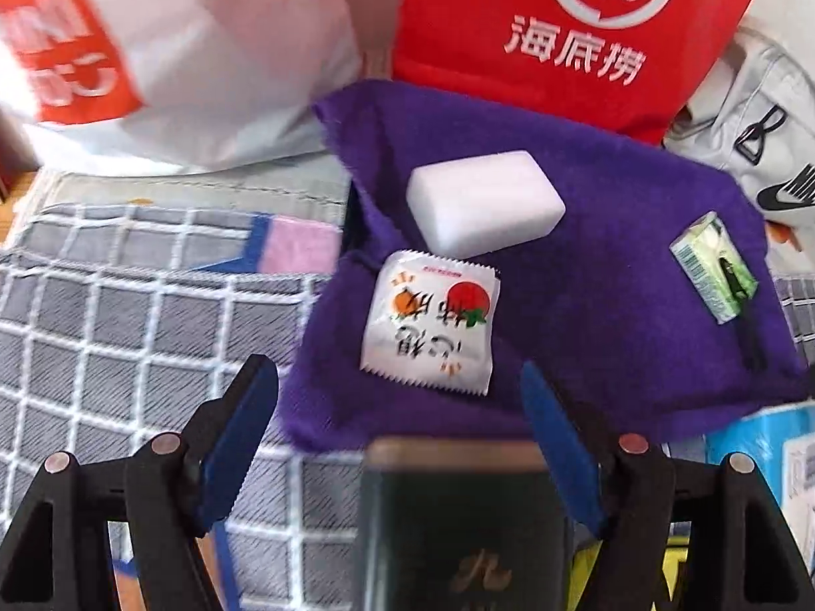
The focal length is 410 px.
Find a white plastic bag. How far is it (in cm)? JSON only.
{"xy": [140, 26], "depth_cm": 11.5}
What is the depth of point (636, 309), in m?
0.231
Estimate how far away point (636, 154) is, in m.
0.267
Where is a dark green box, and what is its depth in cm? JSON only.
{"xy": [453, 545], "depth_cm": 10.9}
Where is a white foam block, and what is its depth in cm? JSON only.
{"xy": [486, 202], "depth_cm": 21.5}
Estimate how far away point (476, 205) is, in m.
0.212
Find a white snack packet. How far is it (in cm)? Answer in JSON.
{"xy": [433, 318], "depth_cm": 18.9}
